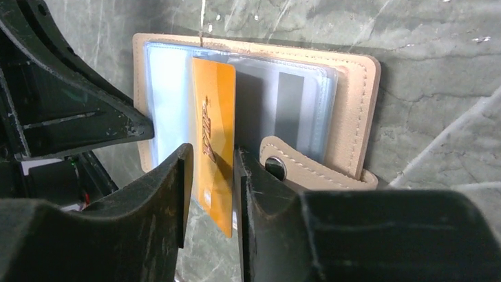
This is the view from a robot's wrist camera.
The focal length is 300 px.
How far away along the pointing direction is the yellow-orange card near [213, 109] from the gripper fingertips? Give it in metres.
0.014
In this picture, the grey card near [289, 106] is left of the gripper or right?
right
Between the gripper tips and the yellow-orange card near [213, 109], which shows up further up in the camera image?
The yellow-orange card near [213, 109]
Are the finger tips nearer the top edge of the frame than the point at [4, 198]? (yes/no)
Yes
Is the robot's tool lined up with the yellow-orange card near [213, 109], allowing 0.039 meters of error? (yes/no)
Yes
